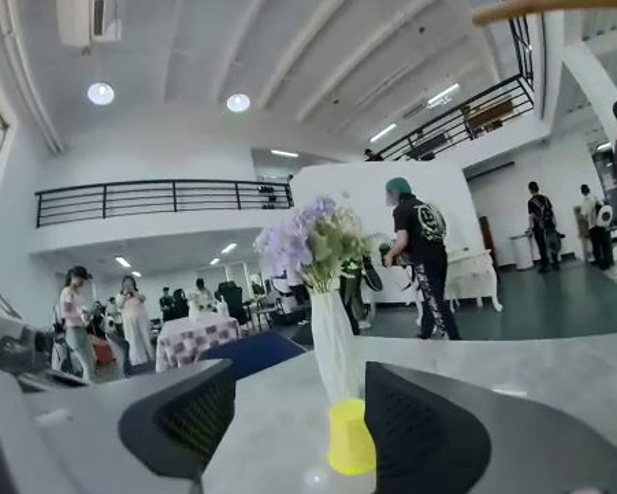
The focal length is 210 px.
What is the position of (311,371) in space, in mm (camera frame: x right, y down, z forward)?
(10, 320, 478)

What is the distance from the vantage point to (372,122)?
676.3 cm

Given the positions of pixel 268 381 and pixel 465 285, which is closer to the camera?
pixel 268 381

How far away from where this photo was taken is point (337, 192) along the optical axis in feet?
14.13

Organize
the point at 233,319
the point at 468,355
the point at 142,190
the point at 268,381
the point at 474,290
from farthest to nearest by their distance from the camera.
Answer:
the point at 142,190
the point at 474,290
the point at 233,319
the point at 268,381
the point at 468,355

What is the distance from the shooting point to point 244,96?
3946mm

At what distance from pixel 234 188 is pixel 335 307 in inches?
203.19

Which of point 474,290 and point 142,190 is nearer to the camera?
point 474,290

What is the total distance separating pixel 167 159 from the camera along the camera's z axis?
4057mm

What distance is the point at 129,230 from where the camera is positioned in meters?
3.32

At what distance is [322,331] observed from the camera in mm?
330

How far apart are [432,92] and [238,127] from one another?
19.586 ft

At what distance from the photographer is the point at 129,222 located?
131.57 inches

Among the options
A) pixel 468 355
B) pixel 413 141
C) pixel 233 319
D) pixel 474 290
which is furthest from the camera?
pixel 413 141

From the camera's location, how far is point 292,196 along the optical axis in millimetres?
5574

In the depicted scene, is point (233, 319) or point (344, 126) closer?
point (233, 319)

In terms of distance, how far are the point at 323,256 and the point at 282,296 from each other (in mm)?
3769

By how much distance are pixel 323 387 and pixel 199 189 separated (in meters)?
5.00

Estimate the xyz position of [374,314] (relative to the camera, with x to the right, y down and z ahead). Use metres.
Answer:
(1.190, 1.190, 3.521)

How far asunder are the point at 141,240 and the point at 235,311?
251.0 cm

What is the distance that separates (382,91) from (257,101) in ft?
12.15

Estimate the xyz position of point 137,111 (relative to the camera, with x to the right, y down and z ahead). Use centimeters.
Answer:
(-420.0, -350.6, 375.6)

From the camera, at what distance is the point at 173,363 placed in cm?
114.5
